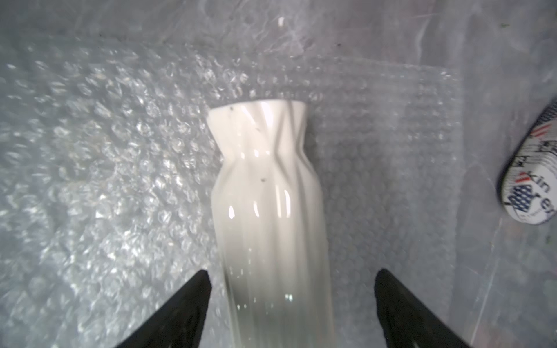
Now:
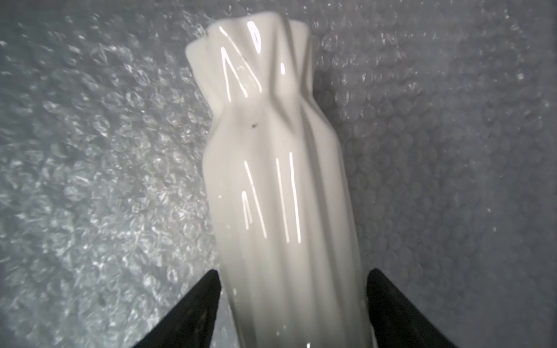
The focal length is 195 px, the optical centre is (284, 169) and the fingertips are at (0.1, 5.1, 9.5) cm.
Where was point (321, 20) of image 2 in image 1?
[310, 78]
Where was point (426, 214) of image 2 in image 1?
[375, 231]
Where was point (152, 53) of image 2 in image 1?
[165, 90]
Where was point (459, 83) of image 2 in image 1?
[403, 136]
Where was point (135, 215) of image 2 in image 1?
[138, 233]
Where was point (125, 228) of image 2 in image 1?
[127, 245]
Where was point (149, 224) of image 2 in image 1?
[151, 241]
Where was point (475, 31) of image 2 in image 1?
[416, 100]
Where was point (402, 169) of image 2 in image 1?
[361, 198]
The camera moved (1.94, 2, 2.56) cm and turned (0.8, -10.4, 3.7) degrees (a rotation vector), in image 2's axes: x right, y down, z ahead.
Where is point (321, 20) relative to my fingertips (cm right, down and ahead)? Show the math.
In image 1: (310, 78)
Lens distortion: small
With the camera's turn undone = (310, 78) rotated by (-0.8, 10.4, -3.7) degrees = (341, 75)
Shift in y = 75 - 20 = 55 px
Pixels from centre = 75 - 169 = -94 px
Depth = (focal length · move down - pixels from centre · move ahead) / shift = (195 · 2 - (-94) · 2.56) / 55 = (390 - (-240.64)) / 55 = 630.64 / 55 = 11.5 cm
Right of the camera ≈ 2.1 cm
Down from the camera ≈ -8.2 cm
Offset = (right, down, depth) - fingertips = (2.1, -8.2, 11.5) - (0.1, 5.1, 9.5) = (2.0, -13.3, 2.0) cm
Would the fingertips close on that exact spot? no
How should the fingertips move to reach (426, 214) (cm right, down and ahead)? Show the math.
In image 1: (375, 231)
Lens distortion: small, but non-square pixels can throw off triangulation
Depth by eye ≈ 13.5 cm
Right of the camera ≈ 9.8 cm
Down from the camera ≈ 2.9 cm
Offset = (right, down, depth) - fingertips = (9.8, 2.9, 13.5) - (0.1, 5.1, 9.5) = (9.7, -2.2, 4.0) cm
Would the fingertips close on that exact spot? no
